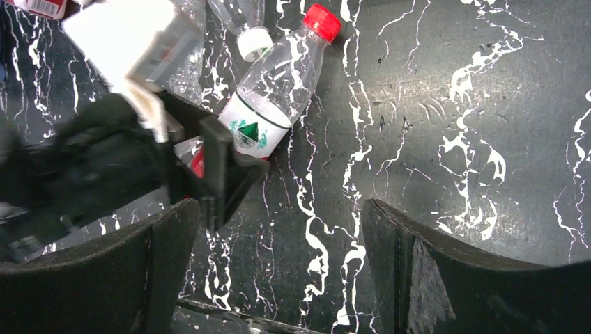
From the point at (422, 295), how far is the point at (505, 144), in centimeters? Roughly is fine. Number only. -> 22
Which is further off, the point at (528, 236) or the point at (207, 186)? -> point at (528, 236)
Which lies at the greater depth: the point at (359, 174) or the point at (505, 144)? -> point at (359, 174)
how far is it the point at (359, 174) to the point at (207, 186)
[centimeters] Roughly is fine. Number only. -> 15
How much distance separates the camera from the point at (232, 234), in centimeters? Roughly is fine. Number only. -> 36
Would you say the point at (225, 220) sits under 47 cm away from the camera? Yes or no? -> Yes
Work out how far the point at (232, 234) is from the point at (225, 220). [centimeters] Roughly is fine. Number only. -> 12
